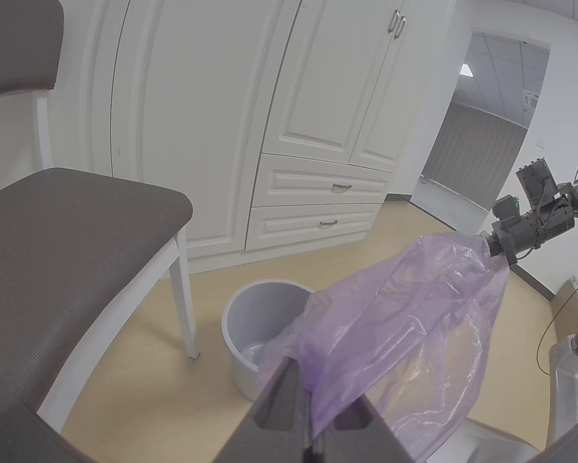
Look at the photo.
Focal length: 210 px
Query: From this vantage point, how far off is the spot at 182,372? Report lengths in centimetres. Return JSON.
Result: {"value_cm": 44.5}
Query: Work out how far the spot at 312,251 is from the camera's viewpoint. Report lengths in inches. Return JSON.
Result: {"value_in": 41.1}
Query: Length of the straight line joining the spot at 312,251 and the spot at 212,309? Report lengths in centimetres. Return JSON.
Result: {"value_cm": 56.1}
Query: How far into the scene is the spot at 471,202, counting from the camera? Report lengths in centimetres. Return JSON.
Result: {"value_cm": 484.9}
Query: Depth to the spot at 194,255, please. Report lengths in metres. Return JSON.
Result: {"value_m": 0.700}
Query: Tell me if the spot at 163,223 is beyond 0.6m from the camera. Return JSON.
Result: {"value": false}
